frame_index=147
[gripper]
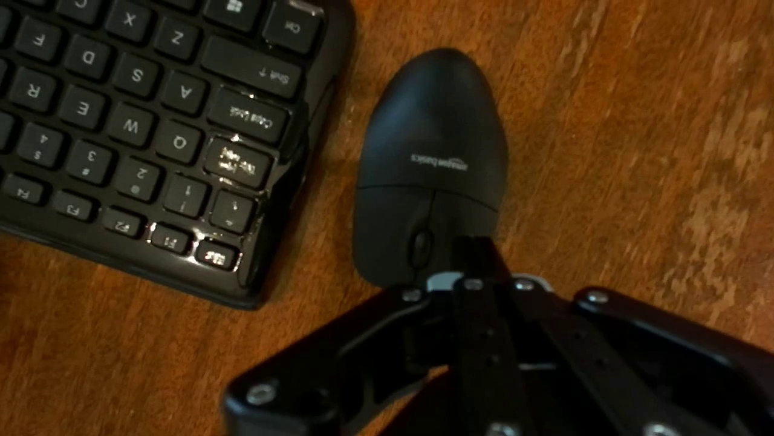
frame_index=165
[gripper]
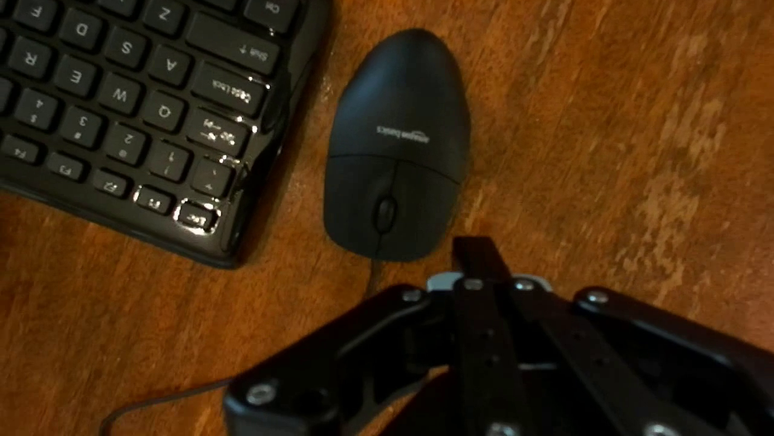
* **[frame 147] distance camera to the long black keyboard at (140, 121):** 6.7in.
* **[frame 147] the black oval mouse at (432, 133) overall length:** 3.8in.
